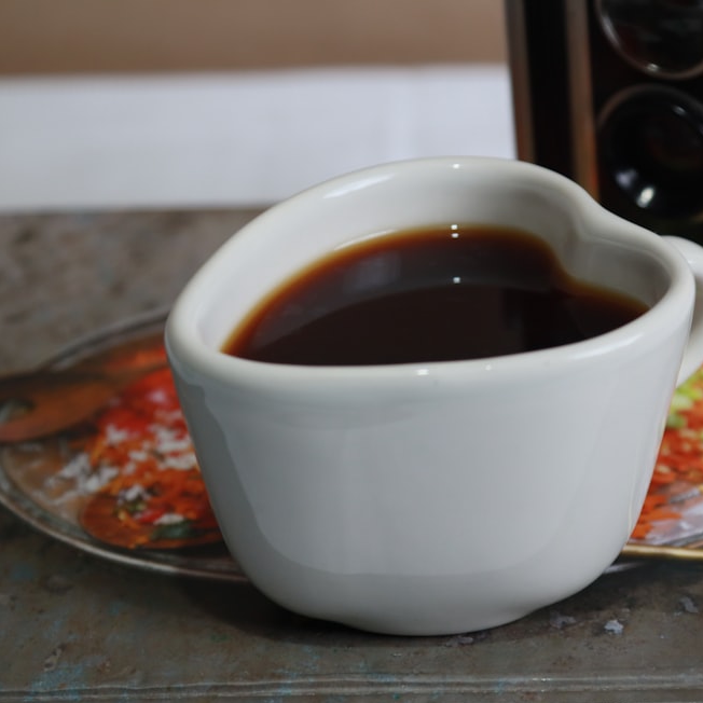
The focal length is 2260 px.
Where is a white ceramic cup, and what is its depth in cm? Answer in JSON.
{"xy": [451, 429], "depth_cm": 42.0}
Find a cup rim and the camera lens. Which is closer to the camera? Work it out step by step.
Cup rim: pixel (428, 371), depth ≈ 41.5 cm
Camera lens: pixel (666, 154), depth ≈ 54.0 cm
Comparison: 41.5 < 54.0
Closer: cup rim
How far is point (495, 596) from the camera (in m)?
0.449
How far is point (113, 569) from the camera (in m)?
0.488
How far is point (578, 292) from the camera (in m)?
0.468
